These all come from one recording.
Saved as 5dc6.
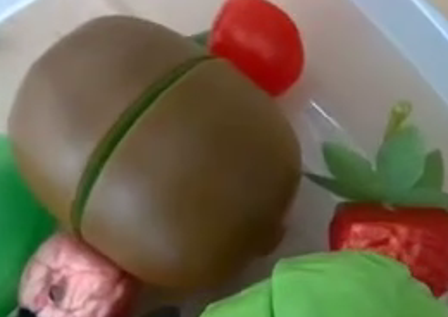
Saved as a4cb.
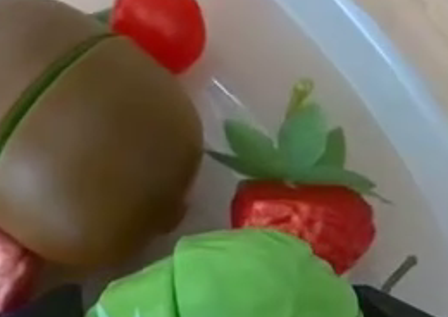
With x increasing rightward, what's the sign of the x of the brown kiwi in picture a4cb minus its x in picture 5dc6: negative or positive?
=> negative
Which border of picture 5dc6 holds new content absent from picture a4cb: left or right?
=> left
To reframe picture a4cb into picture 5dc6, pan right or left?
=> left
